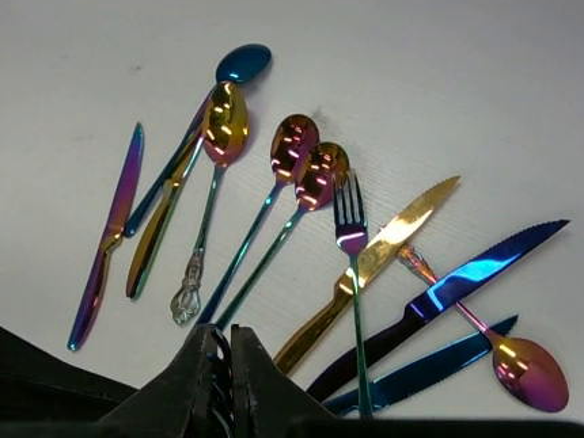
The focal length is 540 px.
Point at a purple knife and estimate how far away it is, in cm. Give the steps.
Pixel: (124, 195)
Edges: (76, 350), (143, 134)
Apparent size = sqrt((143 - 76)^2 + (350 - 134)^2) = 226 px
Real size ≈ 20.5 cm
Depth = focal length * real size / apparent size = 540 * 20.5 / 226 = 49.0 cm
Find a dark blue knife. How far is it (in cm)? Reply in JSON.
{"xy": [455, 285], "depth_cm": 36.3}
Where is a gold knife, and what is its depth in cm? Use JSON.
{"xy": [389, 240], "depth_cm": 38.9}
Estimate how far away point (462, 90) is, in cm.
39.7
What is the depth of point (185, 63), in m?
0.496
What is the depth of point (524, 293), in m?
0.353
